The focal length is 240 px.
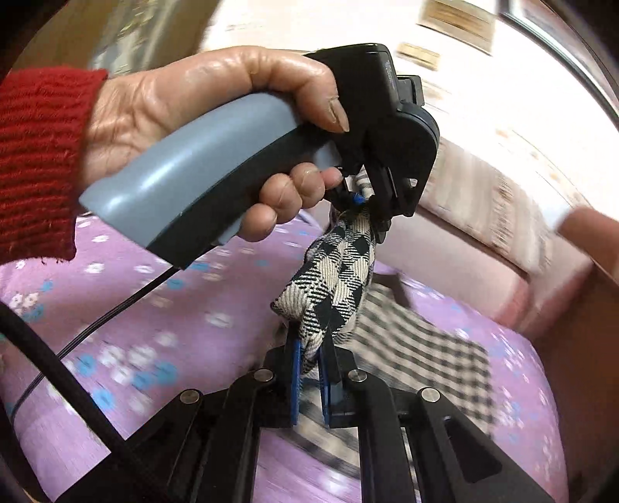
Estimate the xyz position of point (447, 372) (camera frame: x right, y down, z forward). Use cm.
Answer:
(19.5, 14.7, 26.2)

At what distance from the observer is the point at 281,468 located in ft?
0.48

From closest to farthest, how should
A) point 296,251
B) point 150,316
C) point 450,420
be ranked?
point 450,420
point 150,316
point 296,251

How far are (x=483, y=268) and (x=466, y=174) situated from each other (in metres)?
0.27

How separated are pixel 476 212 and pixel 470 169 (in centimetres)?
16.3

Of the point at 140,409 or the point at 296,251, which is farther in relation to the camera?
the point at 296,251

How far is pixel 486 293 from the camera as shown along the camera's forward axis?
0.51 meters

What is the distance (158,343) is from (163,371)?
0.04 m

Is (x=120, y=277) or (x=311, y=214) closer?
(x=120, y=277)

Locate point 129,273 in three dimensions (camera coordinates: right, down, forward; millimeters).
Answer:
(-245, 10, 262)

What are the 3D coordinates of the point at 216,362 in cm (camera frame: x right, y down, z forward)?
(-9.2, 9.9, 21.8)

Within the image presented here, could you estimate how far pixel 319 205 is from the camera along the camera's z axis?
0.63 metres

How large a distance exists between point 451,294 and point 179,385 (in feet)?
2.04

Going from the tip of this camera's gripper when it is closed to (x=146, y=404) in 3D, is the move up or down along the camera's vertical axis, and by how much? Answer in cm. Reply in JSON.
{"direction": "down", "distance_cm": 8.5}

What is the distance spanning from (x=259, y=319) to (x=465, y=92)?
98.2 cm

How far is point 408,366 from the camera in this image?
257 mm

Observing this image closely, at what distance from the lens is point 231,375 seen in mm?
211

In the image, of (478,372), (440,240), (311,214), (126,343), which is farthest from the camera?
(311,214)

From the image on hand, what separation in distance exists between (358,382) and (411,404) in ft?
0.07

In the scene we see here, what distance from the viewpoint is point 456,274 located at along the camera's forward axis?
0.53m

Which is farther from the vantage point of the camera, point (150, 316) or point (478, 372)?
point (478, 372)

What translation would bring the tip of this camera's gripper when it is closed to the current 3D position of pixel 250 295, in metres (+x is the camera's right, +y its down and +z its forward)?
(-0.078, 0.004, 0.193)

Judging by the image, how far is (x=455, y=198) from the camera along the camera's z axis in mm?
502

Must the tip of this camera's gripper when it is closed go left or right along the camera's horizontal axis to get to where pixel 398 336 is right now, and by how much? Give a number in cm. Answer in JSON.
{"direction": "right", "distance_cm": 12.6}

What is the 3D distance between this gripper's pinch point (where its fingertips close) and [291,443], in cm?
12.8

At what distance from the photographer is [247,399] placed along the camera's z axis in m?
0.06

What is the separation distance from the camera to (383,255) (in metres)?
0.59
